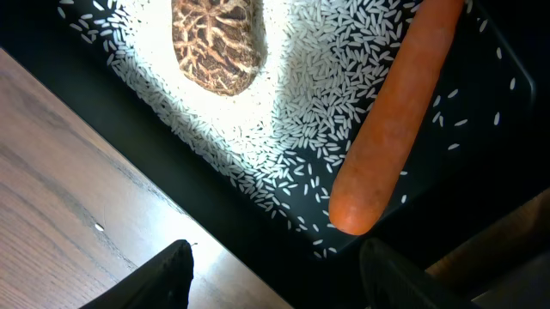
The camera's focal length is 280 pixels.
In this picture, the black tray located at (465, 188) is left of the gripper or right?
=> right
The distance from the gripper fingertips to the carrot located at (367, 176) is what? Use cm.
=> around 7.0 centimeters
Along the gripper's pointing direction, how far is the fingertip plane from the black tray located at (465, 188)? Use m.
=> around 0.062 meters
